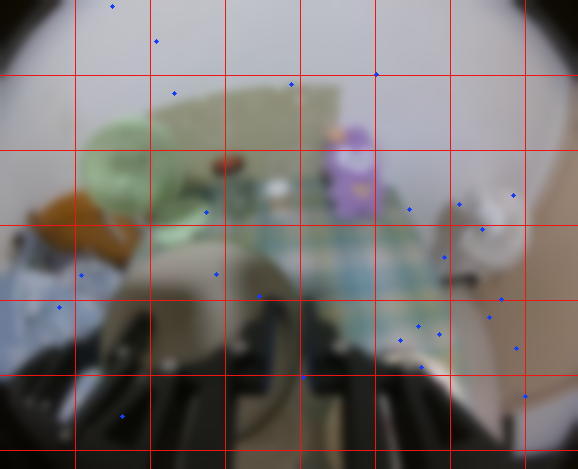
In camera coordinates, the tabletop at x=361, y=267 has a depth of 16.4 inches.
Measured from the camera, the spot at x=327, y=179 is 23.5 inches away.
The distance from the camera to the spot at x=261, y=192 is 23.1 inches.
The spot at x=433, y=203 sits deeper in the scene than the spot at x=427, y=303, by 11.9 inches.
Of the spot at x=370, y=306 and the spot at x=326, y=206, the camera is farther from the spot at x=326, y=206.
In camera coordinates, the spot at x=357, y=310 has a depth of 14.1 inches.
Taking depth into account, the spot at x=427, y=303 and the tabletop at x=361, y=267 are 6.0 inches apart.
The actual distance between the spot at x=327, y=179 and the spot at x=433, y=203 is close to 16.0 inches.
